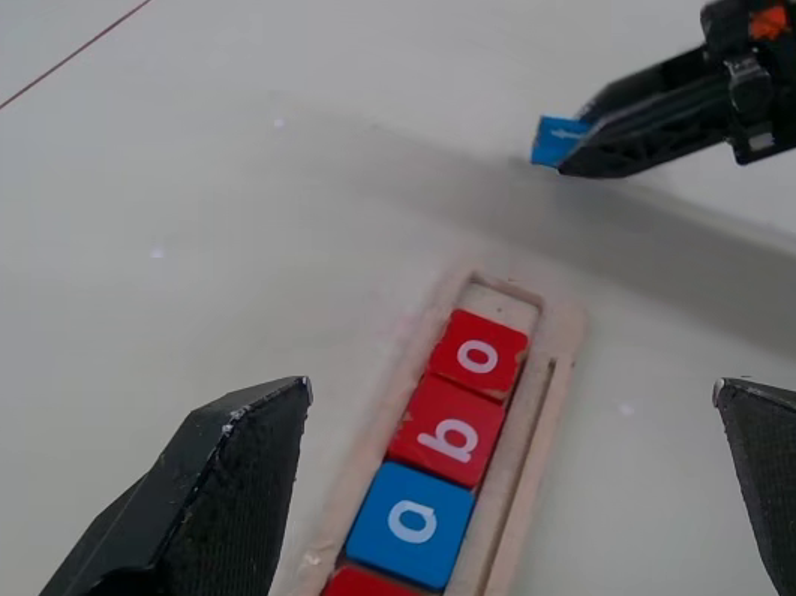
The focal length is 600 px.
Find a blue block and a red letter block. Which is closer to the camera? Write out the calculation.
Blue block: at (408, 532), depth ~ 17.5 cm
Red letter block: at (478, 354), depth ~ 21.3 cm
Depths: 17.5 < 21.3
Closer: blue block
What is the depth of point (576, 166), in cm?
26.5
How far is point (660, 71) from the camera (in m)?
0.253
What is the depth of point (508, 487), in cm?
19.6
